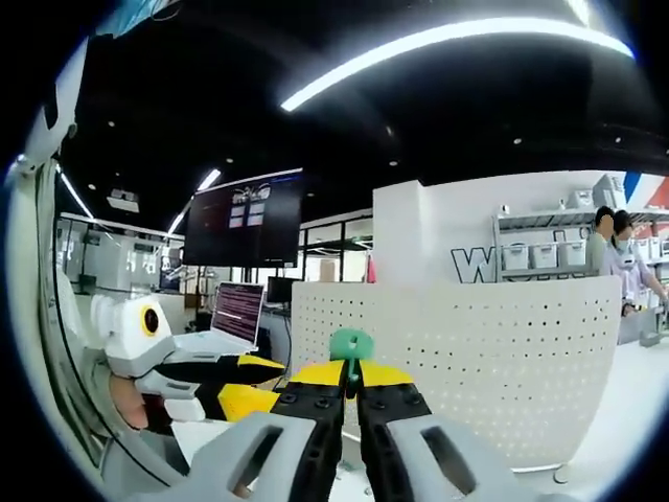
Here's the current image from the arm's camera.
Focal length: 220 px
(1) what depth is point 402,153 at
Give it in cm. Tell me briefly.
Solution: From the lens, point 402,153 is about 265.6 cm away.
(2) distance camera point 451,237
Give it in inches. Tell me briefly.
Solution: The camera is separated from point 451,237 by 104.2 in.
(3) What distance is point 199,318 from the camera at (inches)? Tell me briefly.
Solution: Point 199,318 sits 127.1 in from the camera.
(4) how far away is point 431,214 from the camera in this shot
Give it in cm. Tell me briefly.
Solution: In this image, the depth of point 431,214 is roughly 286.1 cm.
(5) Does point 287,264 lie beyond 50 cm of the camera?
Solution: yes
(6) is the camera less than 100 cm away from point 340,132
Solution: no
